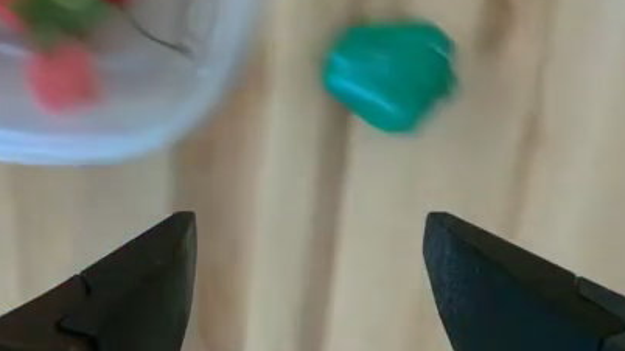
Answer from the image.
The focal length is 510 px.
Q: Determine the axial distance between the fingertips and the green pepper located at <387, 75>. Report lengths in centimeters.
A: 10.9 cm
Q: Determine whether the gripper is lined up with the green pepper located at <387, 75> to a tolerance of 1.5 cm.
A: no
